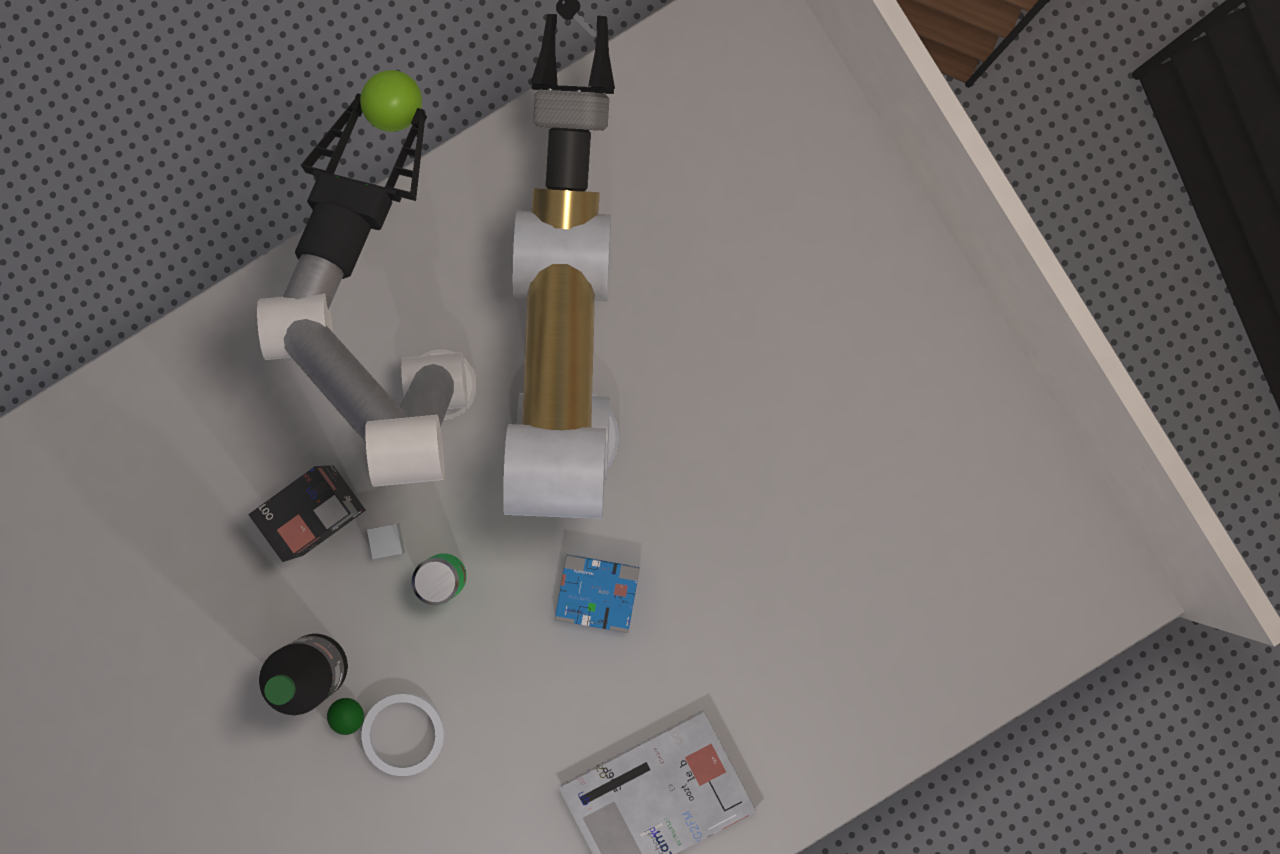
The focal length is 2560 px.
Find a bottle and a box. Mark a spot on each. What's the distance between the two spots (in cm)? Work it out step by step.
Bottle: pixel (303, 674), depth ≈ 275.6 cm
Box: pixel (597, 593), depth ≈ 295.8 cm
Gap in the image plane ≈ 32.2 cm
Depth gap = 295.8 - 275.6 = 20.2 cm
Total distance = sqrt(gap in the image plane^2 + depth gap^2) = sqrt(32.2^2 + 20.2^2) = 38.0 cm
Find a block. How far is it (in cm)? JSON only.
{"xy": [386, 541], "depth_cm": 295.1}
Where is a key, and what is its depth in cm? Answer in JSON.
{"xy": [572, 12], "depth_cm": 270.6}
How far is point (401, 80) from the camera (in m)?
2.635
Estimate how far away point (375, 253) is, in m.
2.989
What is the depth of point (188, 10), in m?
3.652
